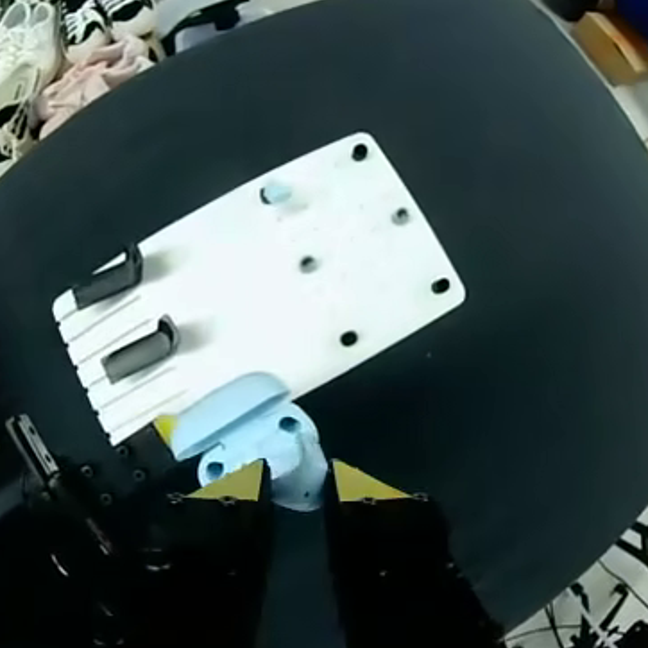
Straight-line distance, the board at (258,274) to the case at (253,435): 6.2 inches.
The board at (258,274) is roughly 6.3 inches across.
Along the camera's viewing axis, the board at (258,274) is 10.6 inches out.
